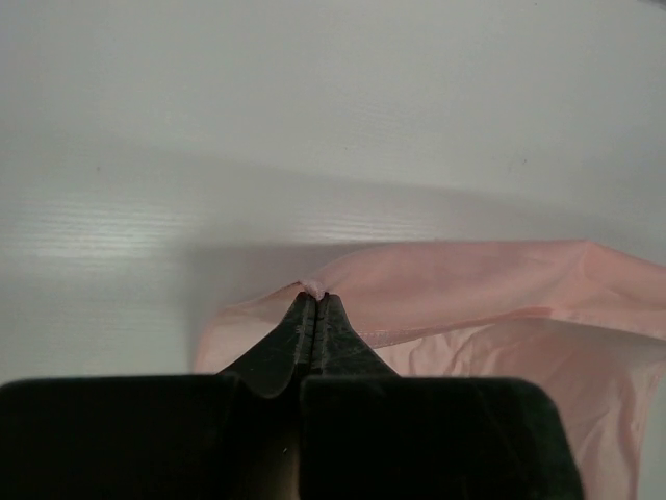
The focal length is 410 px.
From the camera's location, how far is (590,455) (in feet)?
1.38

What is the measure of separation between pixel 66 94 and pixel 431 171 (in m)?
0.28

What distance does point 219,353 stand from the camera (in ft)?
0.99

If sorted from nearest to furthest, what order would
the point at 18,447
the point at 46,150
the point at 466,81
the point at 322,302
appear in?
the point at 18,447 → the point at 322,302 → the point at 46,150 → the point at 466,81

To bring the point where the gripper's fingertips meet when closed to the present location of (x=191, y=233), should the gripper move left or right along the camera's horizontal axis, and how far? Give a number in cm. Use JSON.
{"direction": "left", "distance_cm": 10.0}

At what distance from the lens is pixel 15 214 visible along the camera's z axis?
0.27 meters

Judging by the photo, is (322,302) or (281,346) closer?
(281,346)

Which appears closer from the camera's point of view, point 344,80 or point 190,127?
point 190,127

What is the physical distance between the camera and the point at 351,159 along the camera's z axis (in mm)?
337

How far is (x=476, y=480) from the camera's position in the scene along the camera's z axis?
29 mm

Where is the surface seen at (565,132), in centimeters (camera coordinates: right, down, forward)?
(23.3, -12.5, 40.9)

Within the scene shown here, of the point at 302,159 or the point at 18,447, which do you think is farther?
the point at 302,159

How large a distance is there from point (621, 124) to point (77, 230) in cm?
52.5

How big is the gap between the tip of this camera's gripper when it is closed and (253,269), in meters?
0.17

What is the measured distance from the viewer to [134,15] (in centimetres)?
28.5

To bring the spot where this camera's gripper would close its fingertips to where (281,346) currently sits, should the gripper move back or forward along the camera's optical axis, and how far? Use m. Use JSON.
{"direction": "back", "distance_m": 0.056}

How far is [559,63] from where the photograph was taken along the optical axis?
40.5 centimetres

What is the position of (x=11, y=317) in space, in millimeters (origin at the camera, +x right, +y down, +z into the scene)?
(-213, 40, 265)

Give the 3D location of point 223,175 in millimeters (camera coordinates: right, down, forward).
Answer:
(-85, -60, 306)

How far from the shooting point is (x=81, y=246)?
0.911 ft

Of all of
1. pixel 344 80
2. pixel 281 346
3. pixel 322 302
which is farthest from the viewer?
pixel 344 80

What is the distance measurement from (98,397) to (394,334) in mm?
304

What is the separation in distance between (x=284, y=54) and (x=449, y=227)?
0.659 feet

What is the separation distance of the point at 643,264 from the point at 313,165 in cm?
37.5

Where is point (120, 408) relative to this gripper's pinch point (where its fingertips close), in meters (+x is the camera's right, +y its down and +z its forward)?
(-0.012, -0.004, -0.117)

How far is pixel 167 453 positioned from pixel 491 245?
383mm

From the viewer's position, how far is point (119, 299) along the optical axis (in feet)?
0.94
